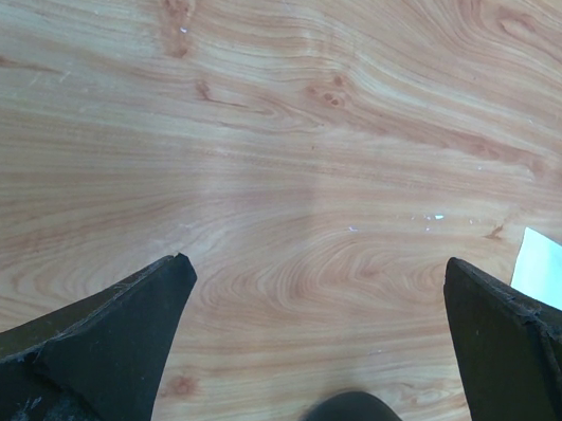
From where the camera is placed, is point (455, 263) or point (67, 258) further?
point (67, 258)

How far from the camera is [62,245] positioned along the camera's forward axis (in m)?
0.190

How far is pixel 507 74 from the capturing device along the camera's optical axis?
33.0cm

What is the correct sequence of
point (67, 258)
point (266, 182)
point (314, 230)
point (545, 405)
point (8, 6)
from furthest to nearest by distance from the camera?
point (314, 230)
point (266, 182)
point (67, 258)
point (8, 6)
point (545, 405)

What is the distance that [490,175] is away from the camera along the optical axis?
337 mm

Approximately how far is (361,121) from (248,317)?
127mm

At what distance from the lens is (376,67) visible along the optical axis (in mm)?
262

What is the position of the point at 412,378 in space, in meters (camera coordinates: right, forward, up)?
(0.095, 0.322, -0.121)

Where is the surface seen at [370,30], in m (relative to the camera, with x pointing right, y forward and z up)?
(0.051, 0.256, 0.102)

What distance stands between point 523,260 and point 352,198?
0.684ft

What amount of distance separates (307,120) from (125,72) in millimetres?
93

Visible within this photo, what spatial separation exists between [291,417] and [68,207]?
0.561ft

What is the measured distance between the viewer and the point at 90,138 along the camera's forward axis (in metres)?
0.189

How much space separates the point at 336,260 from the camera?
0.877 ft

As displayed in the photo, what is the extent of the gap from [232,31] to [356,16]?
77mm

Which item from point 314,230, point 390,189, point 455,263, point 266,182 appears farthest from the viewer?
point 390,189

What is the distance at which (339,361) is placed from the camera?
281mm

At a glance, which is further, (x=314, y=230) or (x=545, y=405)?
(x=314, y=230)

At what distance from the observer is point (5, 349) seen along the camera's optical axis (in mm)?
76

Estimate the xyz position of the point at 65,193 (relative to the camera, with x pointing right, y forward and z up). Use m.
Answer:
(-0.085, 0.187, 0.007)

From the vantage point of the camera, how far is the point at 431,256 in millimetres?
313

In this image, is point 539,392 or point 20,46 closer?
point 539,392

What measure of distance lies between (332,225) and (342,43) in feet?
0.330
